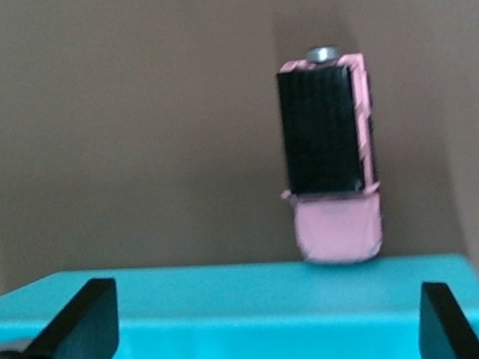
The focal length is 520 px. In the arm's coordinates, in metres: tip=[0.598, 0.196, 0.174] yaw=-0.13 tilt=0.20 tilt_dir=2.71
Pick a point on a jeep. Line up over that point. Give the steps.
Jeep: at (331, 150)
Spot straight below the gripper: (329, 199)
Gap right in the image ≈ 0.002 m
Gap up in the image ≈ 0.029 m
Image right, in the arm's axes = (cos(yaw), sin(yaw)) = (cos(-0.13), sin(-0.13)) = (0.992, -0.130)
Image up, in the arm's axes = (-sin(yaw), cos(yaw)) = (0.130, 0.992)
Move = gap right * image right + gap up * image up = 0.002 * (0.992, -0.130) + 0.029 * (0.130, 0.992) = (0.006, 0.029) m
Target = tip + move = (0.598, 0.196) + (0.006, 0.029) = (0.604, 0.225) m
Distance to move = sqrt(0.006^2 + 0.029^2) = 0.030 m
Lined up before the move (within 0.02 m)? 0.030 >= 0.02, so no
